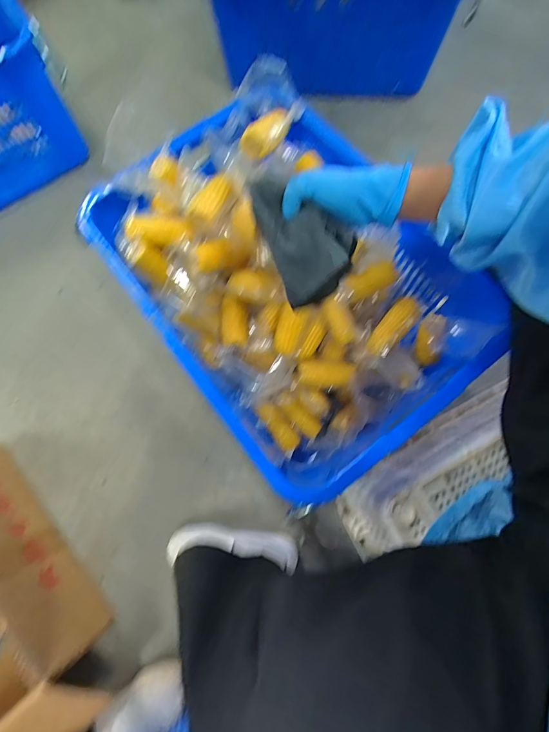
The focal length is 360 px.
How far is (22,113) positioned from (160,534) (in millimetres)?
995

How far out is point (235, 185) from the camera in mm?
625

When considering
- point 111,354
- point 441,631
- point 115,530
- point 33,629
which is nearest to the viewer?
point 441,631

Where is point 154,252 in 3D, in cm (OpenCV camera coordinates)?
(-20.2, -19.2, 61.3)

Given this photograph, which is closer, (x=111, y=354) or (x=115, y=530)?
(x=115, y=530)

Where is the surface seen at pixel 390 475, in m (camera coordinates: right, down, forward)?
(0.188, 0.179, 0.591)

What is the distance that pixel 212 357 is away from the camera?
70.1 centimetres

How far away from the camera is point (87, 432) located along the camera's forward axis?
78.6cm

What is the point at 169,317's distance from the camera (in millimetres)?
647

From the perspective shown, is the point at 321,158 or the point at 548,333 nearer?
the point at 548,333

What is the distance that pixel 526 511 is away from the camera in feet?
1.355

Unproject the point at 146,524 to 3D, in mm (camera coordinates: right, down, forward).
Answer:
(-262, 325, 744)

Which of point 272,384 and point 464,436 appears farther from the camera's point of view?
point 272,384

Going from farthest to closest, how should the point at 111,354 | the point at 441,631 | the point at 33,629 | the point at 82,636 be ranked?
the point at 111,354
the point at 82,636
the point at 33,629
the point at 441,631

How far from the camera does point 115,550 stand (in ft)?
2.388

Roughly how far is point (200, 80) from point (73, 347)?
2.659 ft

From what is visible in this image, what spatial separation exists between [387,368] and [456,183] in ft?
1.294

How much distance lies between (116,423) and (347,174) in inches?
25.92

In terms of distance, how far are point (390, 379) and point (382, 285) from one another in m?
0.178

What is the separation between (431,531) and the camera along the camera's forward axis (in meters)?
0.512

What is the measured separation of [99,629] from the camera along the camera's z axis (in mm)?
643

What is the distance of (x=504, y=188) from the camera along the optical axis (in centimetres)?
32.8

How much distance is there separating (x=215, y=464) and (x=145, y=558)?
0.225m
